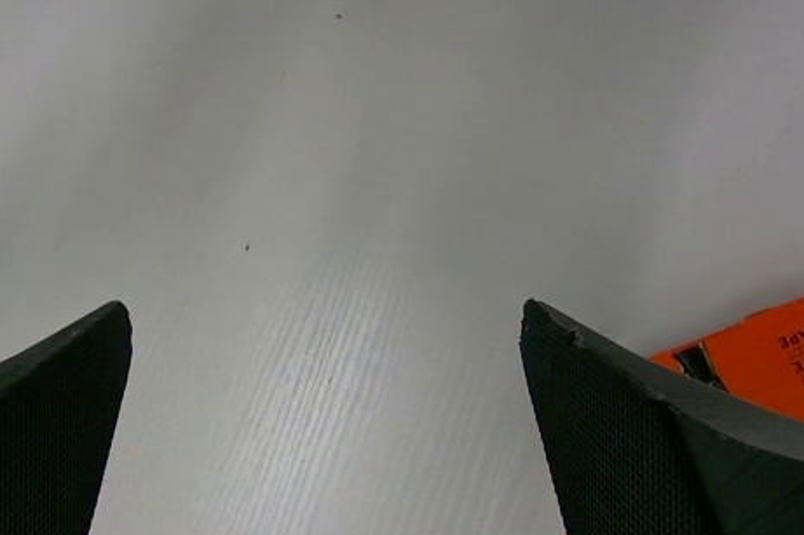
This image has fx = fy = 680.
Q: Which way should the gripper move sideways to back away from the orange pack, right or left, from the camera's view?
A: left
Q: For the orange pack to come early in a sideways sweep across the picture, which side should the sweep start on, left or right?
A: right
